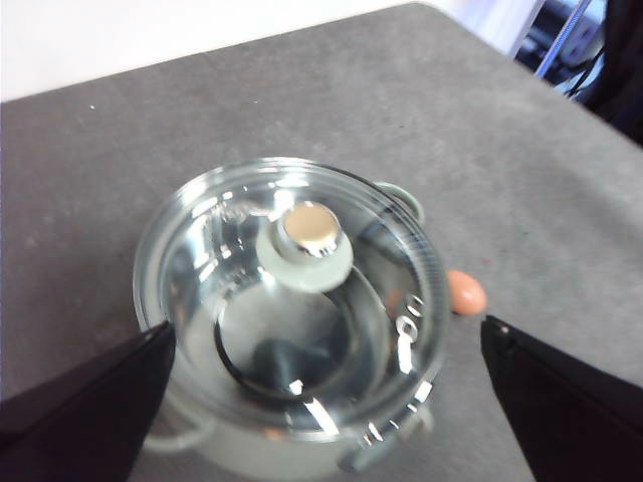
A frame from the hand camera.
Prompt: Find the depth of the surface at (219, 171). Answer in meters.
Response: 0.405 meters or so.

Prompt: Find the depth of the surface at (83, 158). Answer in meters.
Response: 0.561 meters or so.

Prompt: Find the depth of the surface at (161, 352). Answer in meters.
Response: 0.120 meters or so.

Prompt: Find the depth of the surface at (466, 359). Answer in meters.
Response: 0.493 meters or so.

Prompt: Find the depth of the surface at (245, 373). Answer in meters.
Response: 0.416 meters or so.

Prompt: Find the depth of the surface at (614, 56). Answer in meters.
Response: 1.364 meters or so.

